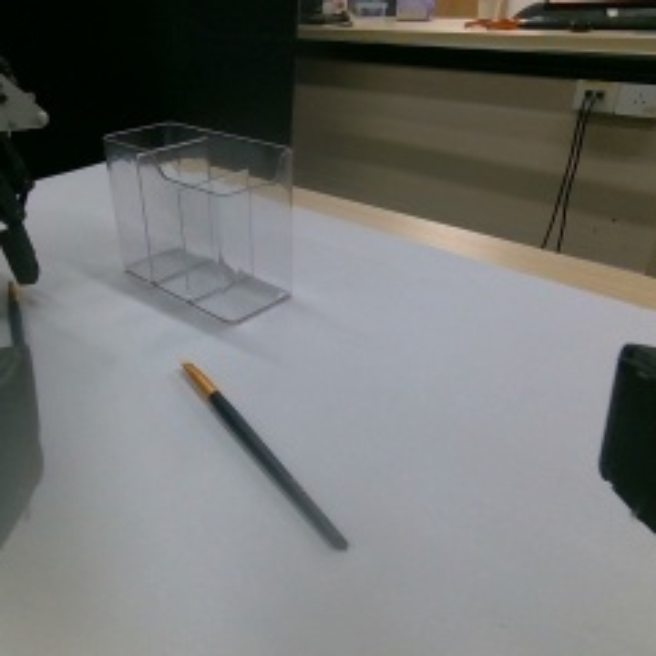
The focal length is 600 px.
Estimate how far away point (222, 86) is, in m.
1.294
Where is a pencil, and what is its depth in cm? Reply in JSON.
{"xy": [247, 435], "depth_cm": 27.9}
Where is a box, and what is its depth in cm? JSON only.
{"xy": [187, 239], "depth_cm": 37.3}
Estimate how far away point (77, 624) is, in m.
0.204
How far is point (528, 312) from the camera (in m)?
0.379
